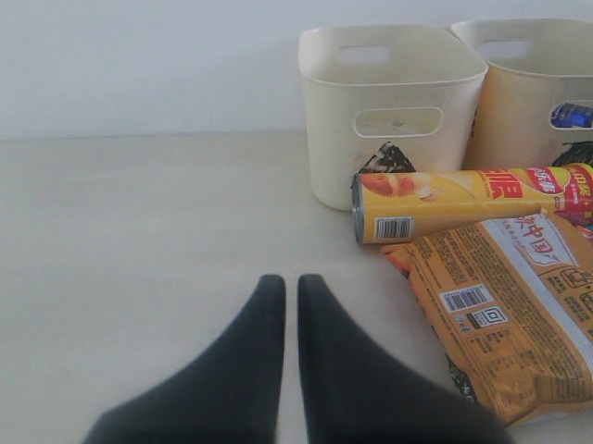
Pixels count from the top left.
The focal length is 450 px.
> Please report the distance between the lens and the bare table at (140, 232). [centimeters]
46.6 cm
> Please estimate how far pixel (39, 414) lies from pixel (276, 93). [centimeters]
47.6 cm
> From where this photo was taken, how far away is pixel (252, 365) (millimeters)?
71 mm
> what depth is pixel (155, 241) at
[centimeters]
45.2 cm
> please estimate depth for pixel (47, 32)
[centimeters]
59.8 cm
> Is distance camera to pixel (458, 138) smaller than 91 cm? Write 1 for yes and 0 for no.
1
